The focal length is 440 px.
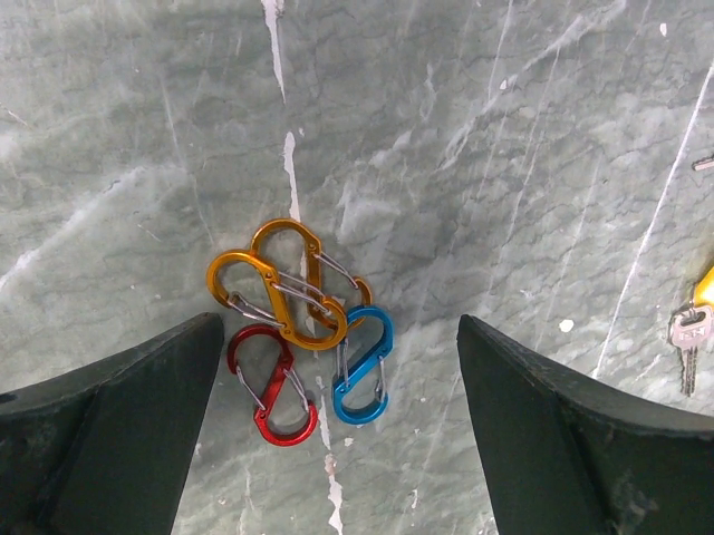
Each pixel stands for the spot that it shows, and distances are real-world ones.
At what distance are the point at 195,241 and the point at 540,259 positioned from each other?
0.140 meters

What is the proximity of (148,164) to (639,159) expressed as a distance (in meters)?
0.199

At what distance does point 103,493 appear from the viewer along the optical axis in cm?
8.2

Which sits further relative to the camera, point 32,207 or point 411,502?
point 411,502

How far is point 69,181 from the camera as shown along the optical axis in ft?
0.429

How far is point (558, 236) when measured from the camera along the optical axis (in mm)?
188

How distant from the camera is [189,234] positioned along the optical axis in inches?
5.67

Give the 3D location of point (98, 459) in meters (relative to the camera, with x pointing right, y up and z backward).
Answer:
(-0.048, -0.036, -0.081)

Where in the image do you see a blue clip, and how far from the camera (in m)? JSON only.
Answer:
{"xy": [362, 367], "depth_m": 0.168}

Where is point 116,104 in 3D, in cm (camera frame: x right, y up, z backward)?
(-7.2, 5.0, -13.0)

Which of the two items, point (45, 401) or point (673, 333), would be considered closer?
point (45, 401)

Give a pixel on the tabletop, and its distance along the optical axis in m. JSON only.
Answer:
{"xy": [503, 134], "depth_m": 0.169}

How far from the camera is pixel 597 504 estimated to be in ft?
0.213

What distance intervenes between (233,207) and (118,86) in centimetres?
4.8

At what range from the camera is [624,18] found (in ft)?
0.568

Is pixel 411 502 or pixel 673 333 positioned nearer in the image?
pixel 411 502

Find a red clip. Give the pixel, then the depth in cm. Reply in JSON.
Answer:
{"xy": [272, 383], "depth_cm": 15.9}

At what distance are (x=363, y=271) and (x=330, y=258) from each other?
14mm

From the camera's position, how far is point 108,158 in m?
0.132

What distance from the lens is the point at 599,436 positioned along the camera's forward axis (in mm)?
61
